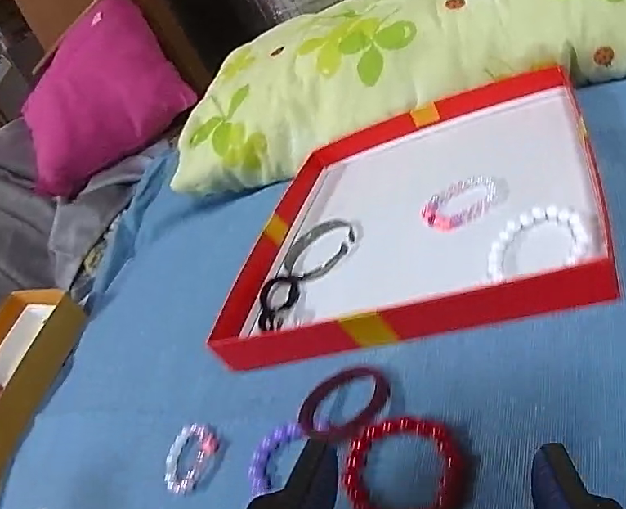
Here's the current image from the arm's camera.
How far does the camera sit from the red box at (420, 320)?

10.4 inches.

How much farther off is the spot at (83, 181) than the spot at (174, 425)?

23.4 inches.

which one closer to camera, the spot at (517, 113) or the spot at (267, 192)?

The spot at (517, 113).

